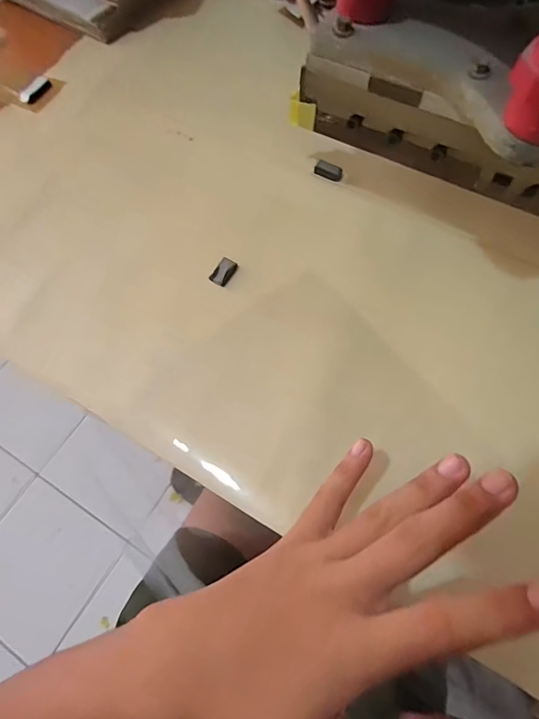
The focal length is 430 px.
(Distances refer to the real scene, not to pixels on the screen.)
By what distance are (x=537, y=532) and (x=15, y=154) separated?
49.9 cm

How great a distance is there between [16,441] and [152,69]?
1.249m

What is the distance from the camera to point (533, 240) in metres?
0.329

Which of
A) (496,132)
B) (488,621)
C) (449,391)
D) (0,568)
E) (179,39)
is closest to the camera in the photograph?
(488,621)

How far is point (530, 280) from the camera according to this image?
0.325 metres

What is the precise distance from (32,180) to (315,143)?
25.3 centimetres

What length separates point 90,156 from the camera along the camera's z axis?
0.395 metres

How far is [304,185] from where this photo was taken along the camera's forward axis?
0.375 meters

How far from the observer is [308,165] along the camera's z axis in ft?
1.269

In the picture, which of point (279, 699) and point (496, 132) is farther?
point (496, 132)

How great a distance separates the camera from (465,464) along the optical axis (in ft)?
0.640

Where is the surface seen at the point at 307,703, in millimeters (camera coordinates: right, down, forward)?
(15, 135, 170)

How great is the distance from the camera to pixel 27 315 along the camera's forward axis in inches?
13.09

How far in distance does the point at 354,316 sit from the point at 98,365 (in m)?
0.189

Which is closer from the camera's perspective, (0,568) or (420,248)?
(420,248)

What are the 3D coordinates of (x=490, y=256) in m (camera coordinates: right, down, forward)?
(0.170, -0.079, 0.331)

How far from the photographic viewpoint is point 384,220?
349 millimetres

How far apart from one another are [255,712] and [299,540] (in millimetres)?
71

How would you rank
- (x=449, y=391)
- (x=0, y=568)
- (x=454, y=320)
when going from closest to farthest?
(x=449, y=391)
(x=454, y=320)
(x=0, y=568)

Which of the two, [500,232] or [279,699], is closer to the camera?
[279,699]

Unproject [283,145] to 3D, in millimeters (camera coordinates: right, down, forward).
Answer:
(13, -199, 401)

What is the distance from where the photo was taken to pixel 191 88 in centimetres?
45.0

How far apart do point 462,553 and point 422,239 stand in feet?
0.735
